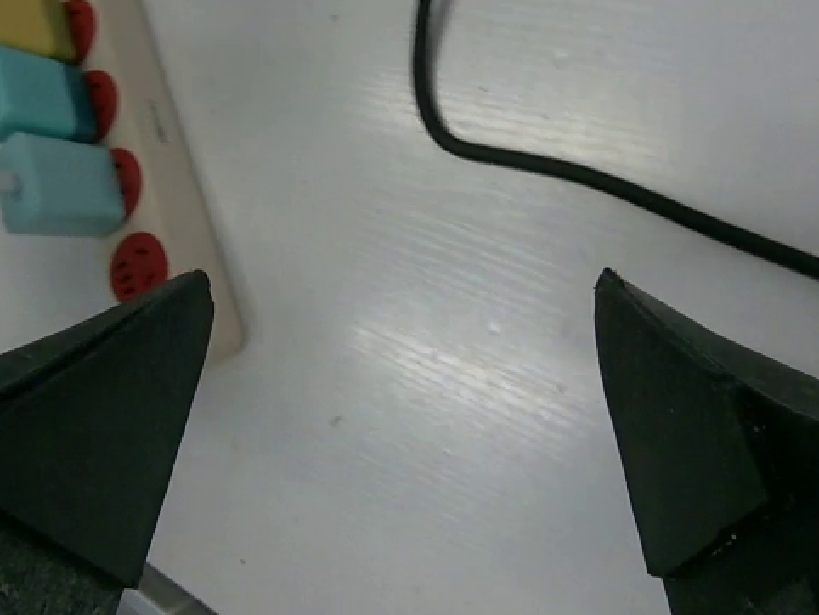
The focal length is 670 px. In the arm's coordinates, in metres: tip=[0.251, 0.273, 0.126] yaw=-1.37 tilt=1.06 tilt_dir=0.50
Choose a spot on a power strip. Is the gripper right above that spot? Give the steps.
Power strip: at (165, 238)
Where the gripper would land: (555, 289)
Error right in the image ≈ -0.174 m
Error up in the image ≈ 0.022 m
Image right, in the arm's axes = (cos(yaw), sin(yaw)) = (cos(-1.37), sin(-1.37)) = (0.199, -0.980)
Image up, in the arm's axes = (-sin(yaw), cos(yaw)) = (0.980, 0.199)
Move = error right · image right + error up · image up = -0.174 · (0.199, -0.980) + 0.022 · (0.980, 0.199) = (-0.013, 0.175) m
Target = tip + move = (0.251, 0.273) + (-0.013, 0.175) = (0.238, 0.448) m
Distance to move = √((-0.013)² + 0.175²) = 0.175 m
Lined up (within 0.02 m)? 0.175 ≥ 0.02, so no
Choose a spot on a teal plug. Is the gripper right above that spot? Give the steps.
Teal plug: at (67, 196)
Where the gripper would land: (555, 289)
Error right in the image ≈ -0.196 m
Error up in the image ≈ 0.039 m
Image right, in the arm's axes = (cos(yaw), sin(yaw)) = (cos(-1.37), sin(-1.37)) = (0.199, -0.980)
Image up, in the arm's axes = (-sin(yaw), cos(yaw)) = (0.980, 0.199)
Move = error right · image right + error up · image up = -0.196 · (0.199, -0.980) + 0.039 · (0.980, 0.199) = (-0.001, 0.200) m
Target = tip + move = (0.251, 0.273) + (-0.001, 0.200) = (0.250, 0.473) m
Distance to move = √((-0.001)² + 0.200²) = 0.200 m
Lined up (within 0.02 m)? 0.200 ≥ 0.02, so no
